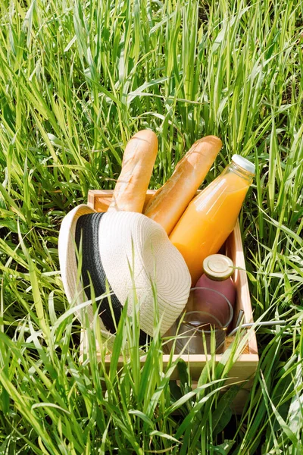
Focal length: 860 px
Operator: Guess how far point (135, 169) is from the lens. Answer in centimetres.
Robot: Roughly 156.8 cm
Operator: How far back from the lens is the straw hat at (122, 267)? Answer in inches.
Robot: Roughly 54.7 in
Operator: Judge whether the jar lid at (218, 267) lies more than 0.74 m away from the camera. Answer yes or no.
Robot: Yes
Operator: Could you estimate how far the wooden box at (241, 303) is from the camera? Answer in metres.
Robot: Roughly 1.465 m
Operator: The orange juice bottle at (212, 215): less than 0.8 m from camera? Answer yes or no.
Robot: No
